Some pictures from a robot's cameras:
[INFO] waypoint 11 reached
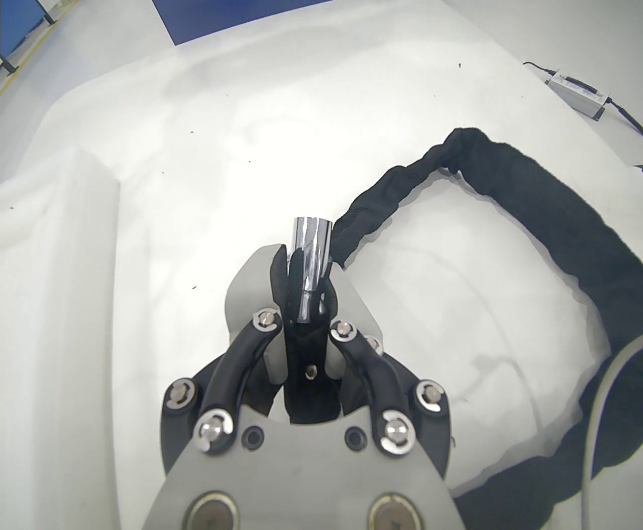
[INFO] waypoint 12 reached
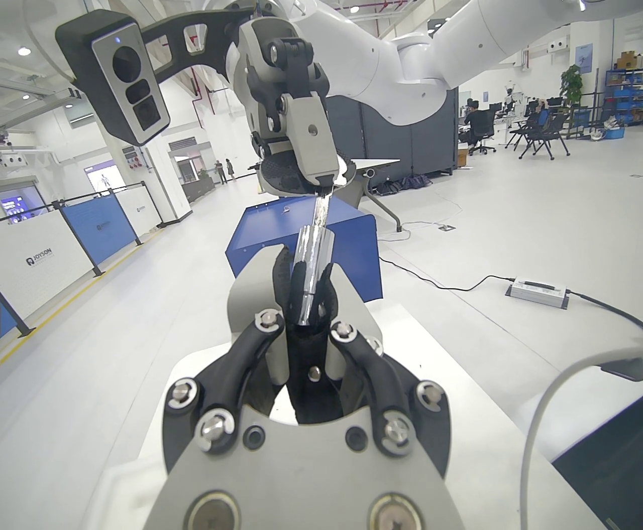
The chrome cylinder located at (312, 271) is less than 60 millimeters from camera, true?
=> No
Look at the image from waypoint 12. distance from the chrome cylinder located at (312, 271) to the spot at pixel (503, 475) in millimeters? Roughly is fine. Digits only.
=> 387
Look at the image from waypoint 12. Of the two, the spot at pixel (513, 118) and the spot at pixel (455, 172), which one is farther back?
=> spot at pixel (513, 118)
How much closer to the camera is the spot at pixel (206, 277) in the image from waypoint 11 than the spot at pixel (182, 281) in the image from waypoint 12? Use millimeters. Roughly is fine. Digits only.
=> 2485
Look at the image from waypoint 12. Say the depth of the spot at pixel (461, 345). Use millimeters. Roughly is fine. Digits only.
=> 1193
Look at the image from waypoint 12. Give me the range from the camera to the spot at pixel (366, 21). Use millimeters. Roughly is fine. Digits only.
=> 5807
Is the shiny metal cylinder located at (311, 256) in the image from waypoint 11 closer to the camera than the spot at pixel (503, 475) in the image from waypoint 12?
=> Yes
